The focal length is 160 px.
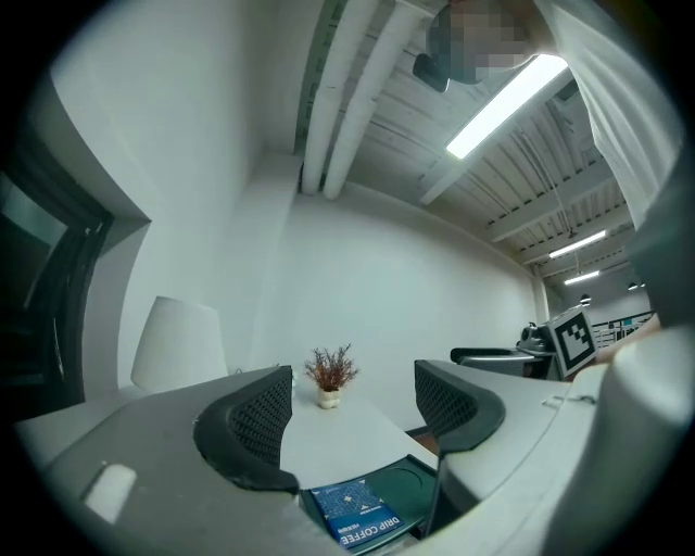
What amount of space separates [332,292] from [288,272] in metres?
0.39

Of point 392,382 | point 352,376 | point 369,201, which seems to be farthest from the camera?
point 369,201

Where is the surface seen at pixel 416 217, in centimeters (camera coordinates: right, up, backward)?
(80.6, 73.5, -181.3)

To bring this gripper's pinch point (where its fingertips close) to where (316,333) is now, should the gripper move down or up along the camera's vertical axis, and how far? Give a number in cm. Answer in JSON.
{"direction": "down", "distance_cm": 36.9}

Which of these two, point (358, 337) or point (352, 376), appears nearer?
point (352, 376)

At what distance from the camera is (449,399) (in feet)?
0.19

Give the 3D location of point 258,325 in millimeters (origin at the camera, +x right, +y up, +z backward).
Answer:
(-593, -305, -982)

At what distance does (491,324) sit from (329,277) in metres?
2.31

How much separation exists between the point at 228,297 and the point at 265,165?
3.771 feet

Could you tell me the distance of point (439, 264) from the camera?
5.713ft

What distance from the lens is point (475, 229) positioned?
6.850ft

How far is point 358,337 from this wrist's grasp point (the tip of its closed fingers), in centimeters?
126.2

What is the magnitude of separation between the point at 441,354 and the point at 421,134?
7.331ft

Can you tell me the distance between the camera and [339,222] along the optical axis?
149.4 centimetres

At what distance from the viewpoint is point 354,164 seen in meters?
1.59

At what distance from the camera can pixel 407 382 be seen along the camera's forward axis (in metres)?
1.32

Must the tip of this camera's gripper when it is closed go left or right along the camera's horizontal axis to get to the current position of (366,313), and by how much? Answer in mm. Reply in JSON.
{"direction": "right", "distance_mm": 140}

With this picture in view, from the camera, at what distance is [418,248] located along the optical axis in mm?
1701

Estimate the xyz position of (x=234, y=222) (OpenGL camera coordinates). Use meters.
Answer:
(-0.828, 0.412, -1.007)

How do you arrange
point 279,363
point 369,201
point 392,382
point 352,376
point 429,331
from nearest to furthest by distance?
point 352,376, point 279,363, point 392,382, point 429,331, point 369,201

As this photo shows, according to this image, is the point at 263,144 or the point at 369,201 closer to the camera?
the point at 263,144

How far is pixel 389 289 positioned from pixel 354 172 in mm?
1275

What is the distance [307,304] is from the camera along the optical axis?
1244 mm

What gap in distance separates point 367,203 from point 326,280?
957 millimetres

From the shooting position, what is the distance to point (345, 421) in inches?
19.47

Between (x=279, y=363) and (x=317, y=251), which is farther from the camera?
(x=317, y=251)

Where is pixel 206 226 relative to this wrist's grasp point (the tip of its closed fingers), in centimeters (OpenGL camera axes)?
(-81.0, 35.2, -62.2)
